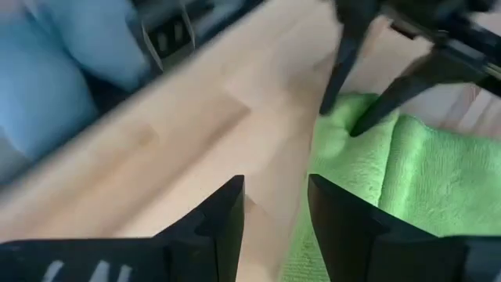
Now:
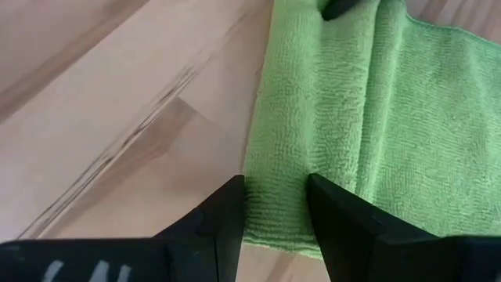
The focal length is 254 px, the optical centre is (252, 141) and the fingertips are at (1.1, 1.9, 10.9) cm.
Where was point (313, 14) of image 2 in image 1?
[341, 133]
